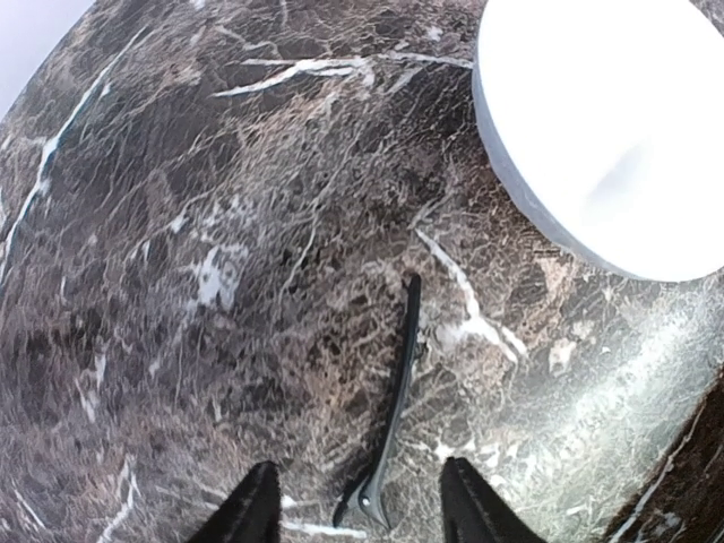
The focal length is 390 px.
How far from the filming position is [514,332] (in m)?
0.153

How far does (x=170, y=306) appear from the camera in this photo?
17.6 cm

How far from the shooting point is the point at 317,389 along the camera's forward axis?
16.4cm

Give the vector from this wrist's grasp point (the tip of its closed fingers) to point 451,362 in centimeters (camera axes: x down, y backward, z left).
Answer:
(-1.6, -6.4, -3.9)

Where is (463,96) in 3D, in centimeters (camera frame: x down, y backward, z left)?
(-8.0, -16.0, -5.0)

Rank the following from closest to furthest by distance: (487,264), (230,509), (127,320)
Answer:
(230,509), (487,264), (127,320)

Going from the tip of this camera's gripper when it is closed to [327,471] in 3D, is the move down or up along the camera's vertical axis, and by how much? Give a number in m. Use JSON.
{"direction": "down", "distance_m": 0.037}

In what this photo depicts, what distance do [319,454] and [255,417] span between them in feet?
0.112

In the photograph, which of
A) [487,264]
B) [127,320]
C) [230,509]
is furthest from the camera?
[127,320]

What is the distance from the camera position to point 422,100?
0.162 metres

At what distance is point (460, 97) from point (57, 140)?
24.6cm

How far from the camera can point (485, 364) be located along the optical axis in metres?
0.154

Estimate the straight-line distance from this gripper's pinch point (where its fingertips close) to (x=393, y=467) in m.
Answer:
0.075

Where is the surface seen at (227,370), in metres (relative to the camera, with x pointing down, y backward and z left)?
(0.045, -0.170, 0.058)

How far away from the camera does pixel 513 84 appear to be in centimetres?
9.4

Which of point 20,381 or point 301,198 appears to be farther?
point 20,381

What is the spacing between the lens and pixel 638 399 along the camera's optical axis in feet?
0.467

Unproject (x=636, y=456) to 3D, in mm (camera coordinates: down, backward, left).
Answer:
(90, -141, -140)

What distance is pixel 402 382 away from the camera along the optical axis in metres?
0.156

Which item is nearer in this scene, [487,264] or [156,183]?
[487,264]

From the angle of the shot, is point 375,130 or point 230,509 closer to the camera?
point 230,509

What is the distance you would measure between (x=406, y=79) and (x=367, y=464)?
6.92 inches

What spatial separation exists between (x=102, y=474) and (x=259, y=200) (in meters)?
0.191

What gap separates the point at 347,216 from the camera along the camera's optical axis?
0.165 m

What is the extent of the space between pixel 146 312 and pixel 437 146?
6.34 inches

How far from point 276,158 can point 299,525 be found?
177 millimetres

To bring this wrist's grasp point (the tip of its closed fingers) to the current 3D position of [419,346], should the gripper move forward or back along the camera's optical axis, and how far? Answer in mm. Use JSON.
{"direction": "forward", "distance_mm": 66}
